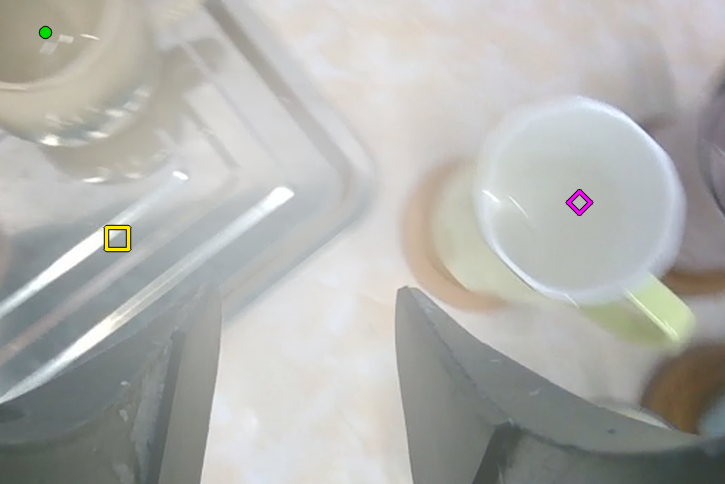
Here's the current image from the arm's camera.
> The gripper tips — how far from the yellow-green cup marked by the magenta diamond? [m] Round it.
Around 0.17 m
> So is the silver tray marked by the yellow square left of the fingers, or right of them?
Left
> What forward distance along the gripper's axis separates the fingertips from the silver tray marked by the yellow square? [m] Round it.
Around 0.14 m
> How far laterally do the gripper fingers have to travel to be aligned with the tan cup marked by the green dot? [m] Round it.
Left: 0.15 m
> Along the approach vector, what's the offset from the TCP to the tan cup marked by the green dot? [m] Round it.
Around 0.23 m
